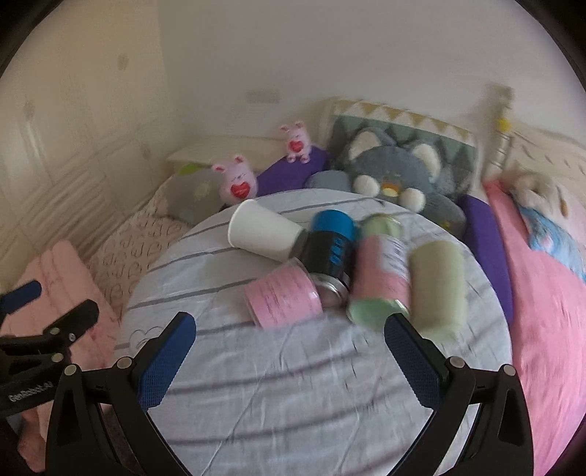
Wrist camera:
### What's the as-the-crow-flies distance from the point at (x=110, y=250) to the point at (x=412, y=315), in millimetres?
1400 millimetres.

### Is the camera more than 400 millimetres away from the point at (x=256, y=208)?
Nope.

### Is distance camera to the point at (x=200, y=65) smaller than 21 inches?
Nope.

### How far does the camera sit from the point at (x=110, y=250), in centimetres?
100 centimetres.

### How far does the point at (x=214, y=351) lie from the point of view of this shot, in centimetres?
23 centimetres.

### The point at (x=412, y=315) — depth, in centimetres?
21 centimetres.

